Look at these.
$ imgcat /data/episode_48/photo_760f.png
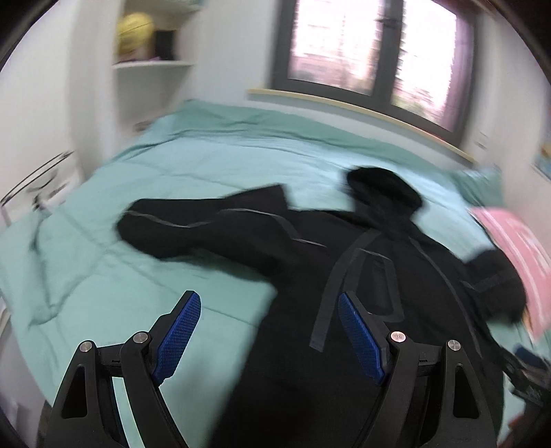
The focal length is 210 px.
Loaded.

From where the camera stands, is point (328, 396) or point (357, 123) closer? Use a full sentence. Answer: The nearer to the camera, of point (328, 396) and point (357, 123), is point (328, 396).
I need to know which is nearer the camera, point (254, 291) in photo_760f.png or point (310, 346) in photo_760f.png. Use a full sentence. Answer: Out of point (254, 291) in photo_760f.png and point (310, 346) in photo_760f.png, closest to the camera is point (310, 346) in photo_760f.png.
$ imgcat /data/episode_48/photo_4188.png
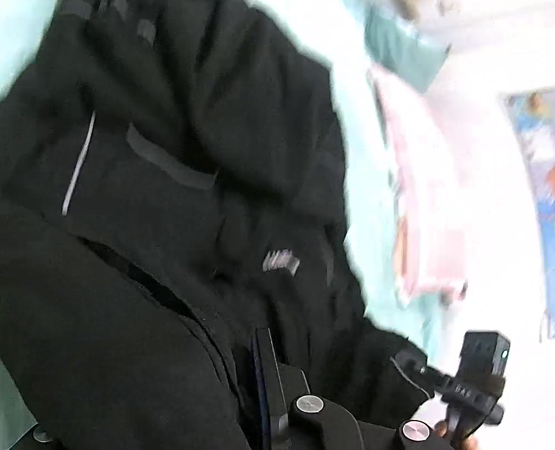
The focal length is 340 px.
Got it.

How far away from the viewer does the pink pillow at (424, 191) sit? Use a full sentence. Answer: The picture puts the pink pillow at (424, 191) at a depth of 87.4 centimetres.
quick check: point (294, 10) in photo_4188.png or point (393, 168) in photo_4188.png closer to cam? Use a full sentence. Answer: In the comparison between point (294, 10) in photo_4188.png and point (393, 168) in photo_4188.png, the closer to the camera is point (294, 10) in photo_4188.png.
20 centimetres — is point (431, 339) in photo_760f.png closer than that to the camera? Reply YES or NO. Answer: NO
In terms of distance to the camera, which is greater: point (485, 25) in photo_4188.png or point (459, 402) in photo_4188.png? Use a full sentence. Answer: Comparing point (485, 25) in photo_4188.png with point (459, 402) in photo_4188.png, the object at greater depth is point (485, 25) in photo_4188.png.
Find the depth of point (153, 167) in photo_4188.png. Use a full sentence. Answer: In camera coordinates, point (153, 167) in photo_4188.png has a depth of 24.2 centimetres.
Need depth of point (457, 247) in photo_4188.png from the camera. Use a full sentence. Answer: Point (457, 247) in photo_4188.png lies at roughly 91.4 centimetres from the camera.
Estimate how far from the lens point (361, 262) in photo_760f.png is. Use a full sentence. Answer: Relative to the camera, point (361, 262) in photo_760f.png sits at a depth of 36.1 centimetres.
